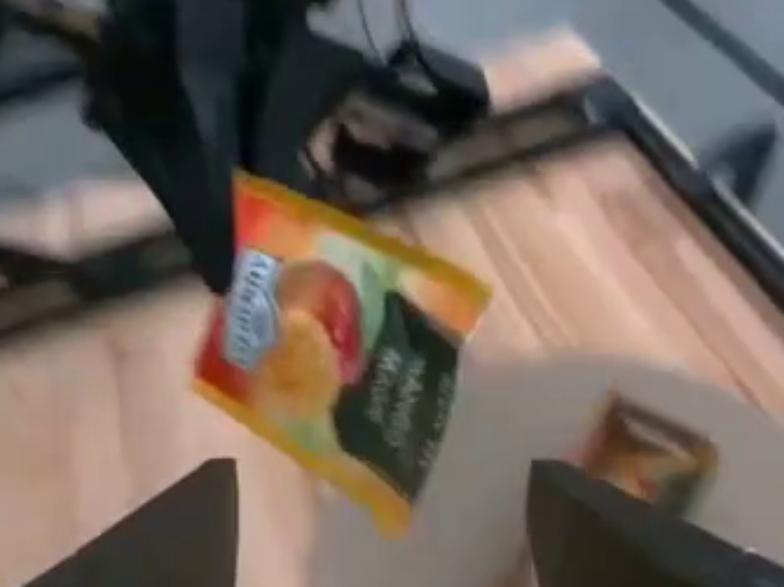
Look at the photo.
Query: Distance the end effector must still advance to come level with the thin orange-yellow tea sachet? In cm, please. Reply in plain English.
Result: About 6.9 centimetres, forward only.
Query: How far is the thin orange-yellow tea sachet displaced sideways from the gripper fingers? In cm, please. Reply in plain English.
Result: Should be 0.4 centimetres left.
